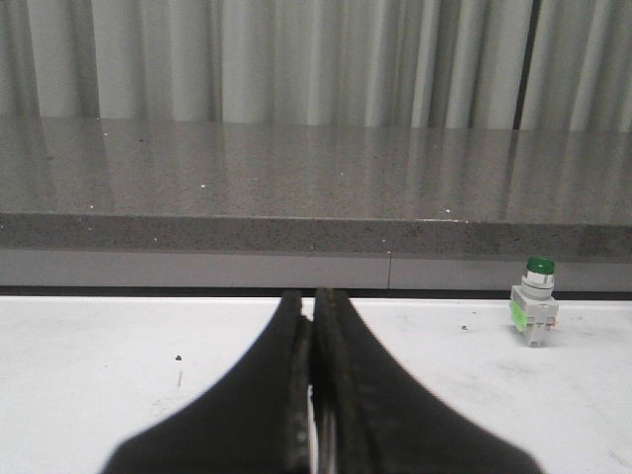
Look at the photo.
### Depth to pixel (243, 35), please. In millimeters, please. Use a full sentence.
Looking through the camera, pixel (243, 35) is about 1031 mm away.

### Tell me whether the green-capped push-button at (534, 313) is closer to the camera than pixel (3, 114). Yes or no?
Yes

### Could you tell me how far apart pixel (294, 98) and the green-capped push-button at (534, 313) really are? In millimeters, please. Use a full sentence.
The real-world distance between pixel (294, 98) and the green-capped push-button at (534, 313) is approximately 797 mm.

